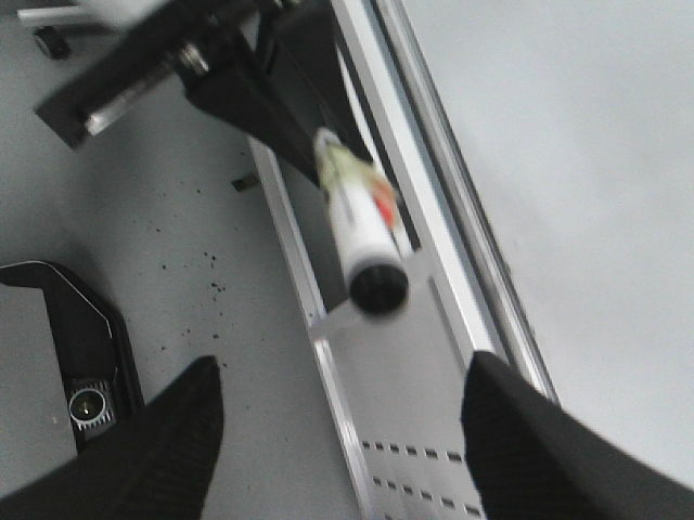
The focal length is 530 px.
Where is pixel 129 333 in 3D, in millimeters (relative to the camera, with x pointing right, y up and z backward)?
(-417, -159, -1005)

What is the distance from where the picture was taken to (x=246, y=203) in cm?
116.1

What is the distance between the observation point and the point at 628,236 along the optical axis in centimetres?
21.3

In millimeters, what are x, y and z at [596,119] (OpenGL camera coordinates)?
(99, 52, -215)

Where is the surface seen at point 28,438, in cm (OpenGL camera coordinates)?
(-43.6, -25.6, -72.3)

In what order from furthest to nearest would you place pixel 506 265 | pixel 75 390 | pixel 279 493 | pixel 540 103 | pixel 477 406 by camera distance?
1. pixel 279 493
2. pixel 75 390
3. pixel 506 265
4. pixel 540 103
5. pixel 477 406

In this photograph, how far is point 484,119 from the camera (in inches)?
10.92

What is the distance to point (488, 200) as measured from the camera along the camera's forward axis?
0.288m

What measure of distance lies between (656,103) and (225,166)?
3.487 ft

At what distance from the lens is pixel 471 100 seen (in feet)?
0.928

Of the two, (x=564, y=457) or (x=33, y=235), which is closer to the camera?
(x=564, y=457)

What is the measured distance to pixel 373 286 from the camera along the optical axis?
0.406 ft

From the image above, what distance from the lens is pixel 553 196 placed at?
24.5 centimetres

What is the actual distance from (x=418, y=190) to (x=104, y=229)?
0.882 metres

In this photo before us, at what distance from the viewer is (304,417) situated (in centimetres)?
103.4

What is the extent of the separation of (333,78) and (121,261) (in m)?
0.955

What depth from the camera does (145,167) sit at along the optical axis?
1119mm

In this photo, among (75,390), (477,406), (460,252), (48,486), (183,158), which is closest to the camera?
(48,486)

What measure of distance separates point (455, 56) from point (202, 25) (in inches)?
6.09

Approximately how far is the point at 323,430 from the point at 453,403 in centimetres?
68.9

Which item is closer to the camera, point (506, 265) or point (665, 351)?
point (665, 351)

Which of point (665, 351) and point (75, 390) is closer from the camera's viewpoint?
point (665, 351)

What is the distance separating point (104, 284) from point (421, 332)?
0.802 m
